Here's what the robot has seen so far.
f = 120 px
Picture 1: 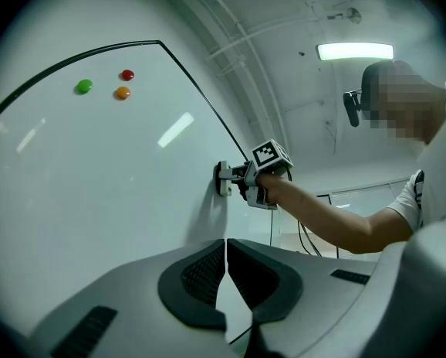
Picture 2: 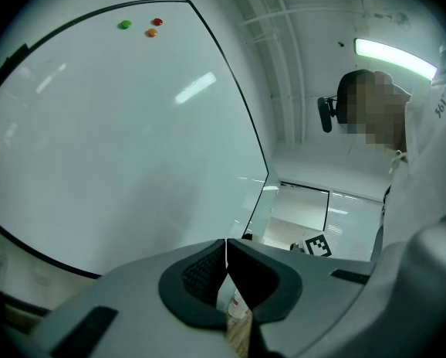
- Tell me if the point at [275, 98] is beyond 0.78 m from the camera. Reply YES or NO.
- YES
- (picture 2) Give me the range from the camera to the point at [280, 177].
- 2.159 m
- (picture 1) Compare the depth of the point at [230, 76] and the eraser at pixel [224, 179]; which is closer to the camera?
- the eraser at pixel [224, 179]
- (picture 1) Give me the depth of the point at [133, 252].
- 0.145 m
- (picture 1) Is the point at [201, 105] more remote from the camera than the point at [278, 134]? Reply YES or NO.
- NO
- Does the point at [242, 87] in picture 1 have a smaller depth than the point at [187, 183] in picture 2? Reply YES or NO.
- NO
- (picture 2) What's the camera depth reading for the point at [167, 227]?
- 0.320 m
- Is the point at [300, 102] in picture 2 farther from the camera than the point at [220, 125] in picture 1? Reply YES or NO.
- YES
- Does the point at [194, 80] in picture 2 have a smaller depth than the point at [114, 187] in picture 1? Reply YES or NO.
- NO
